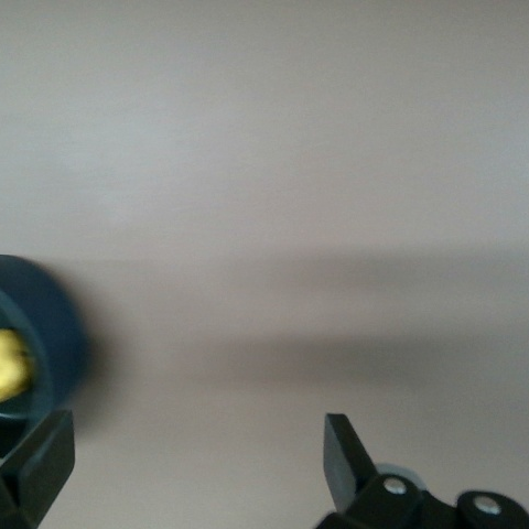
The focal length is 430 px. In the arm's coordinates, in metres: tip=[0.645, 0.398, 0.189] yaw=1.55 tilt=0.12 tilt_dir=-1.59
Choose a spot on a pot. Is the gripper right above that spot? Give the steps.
Pot: pixel (57, 320)
Where the gripper would land: (244, 311)
Offset right in the picture ≈ -0.138 m
Offset up in the picture ≈ 0.002 m
Picture right, in the arm's axes = (cos(yaw), sin(yaw)) = (cos(1.55), sin(1.55)) = (0.021, 1.000)
Picture up, in the arm's axes = (-sin(yaw), cos(yaw)) = (-1.000, 0.021)
Move = offset right · picture right + offset up · picture up = -0.138 · (0.021, 1.000) + 0.002 · (-1.000, 0.021) = (-0.005, -0.138) m
Target = tip + move = (0.645, 0.398) + (-0.005, -0.138) = (0.640, 0.260) m
Length of the move = √((-0.005)² + (-0.138)²) = 0.138 m
Lined up (within 0.02 m)? 0.138 ≥ 0.02, so no
